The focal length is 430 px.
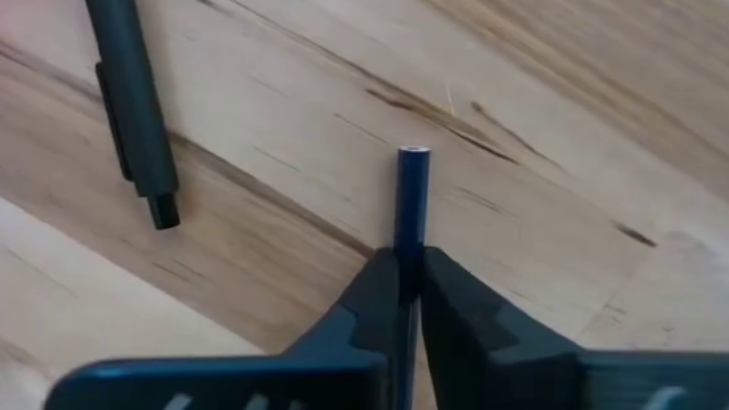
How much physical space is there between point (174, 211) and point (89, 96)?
0.034m

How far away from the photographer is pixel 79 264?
11.6cm

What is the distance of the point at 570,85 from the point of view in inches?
3.51

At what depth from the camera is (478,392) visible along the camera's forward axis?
2.40 inches

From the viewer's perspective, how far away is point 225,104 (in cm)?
9.9

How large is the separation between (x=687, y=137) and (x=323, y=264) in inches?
3.39

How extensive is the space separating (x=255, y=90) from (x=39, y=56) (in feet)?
0.173

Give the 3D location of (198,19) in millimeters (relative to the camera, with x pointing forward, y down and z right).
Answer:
(94, -41, -37)

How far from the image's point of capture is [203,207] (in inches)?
4.23

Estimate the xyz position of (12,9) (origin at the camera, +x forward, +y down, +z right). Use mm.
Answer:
(98, -45, -81)

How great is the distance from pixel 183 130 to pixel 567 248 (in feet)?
0.310

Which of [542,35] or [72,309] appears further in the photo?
[72,309]

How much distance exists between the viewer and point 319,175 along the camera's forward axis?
0.333ft

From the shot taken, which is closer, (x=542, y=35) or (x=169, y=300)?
(x=542, y=35)

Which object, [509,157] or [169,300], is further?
[169,300]

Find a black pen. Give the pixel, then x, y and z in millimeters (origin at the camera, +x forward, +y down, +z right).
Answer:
[125,80], at (96, -28, -54)

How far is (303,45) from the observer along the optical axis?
93 mm

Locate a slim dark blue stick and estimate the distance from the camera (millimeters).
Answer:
(412, 206), 98 millimeters

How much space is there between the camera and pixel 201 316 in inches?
4.61
